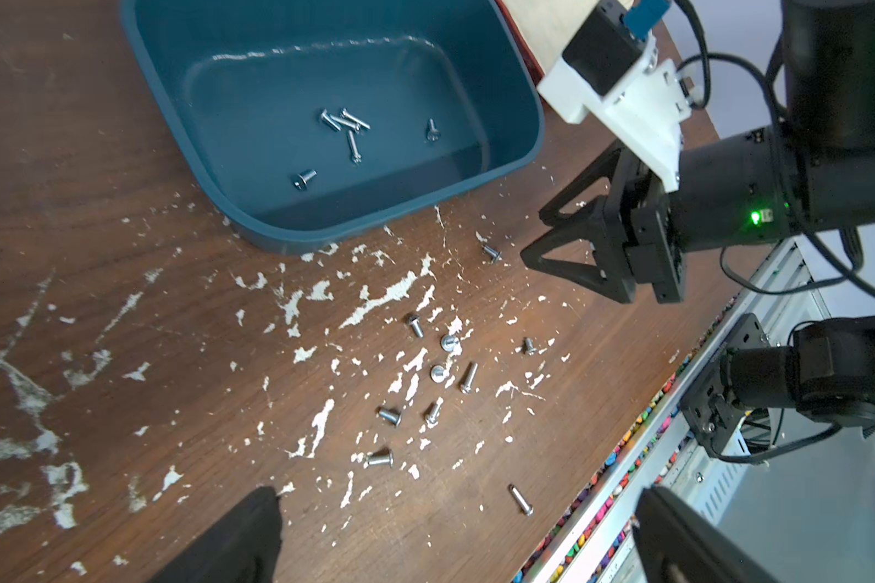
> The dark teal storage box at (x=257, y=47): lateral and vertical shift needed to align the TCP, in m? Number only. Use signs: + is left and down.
0.138, -0.117
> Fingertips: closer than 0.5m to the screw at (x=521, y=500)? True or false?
True.
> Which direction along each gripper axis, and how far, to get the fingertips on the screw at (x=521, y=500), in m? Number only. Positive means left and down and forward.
-0.053, 0.176, 0.128
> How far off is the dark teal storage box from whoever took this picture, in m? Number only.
0.260
